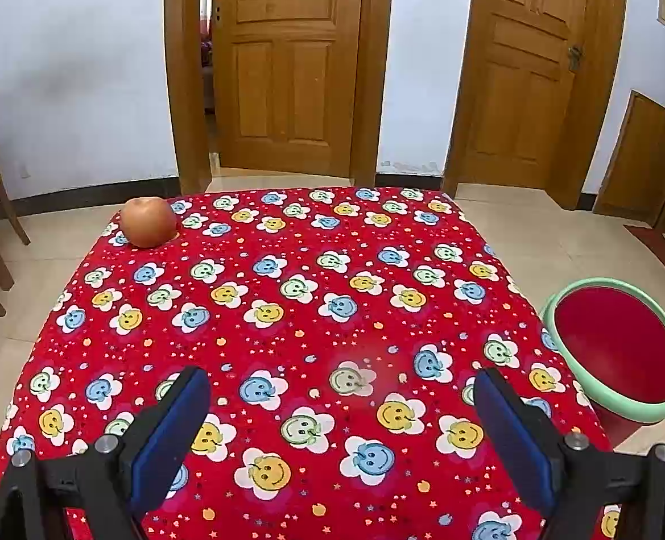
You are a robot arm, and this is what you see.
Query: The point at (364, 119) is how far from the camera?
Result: That's 1490 millimeters.
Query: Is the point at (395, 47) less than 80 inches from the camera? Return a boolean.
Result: True
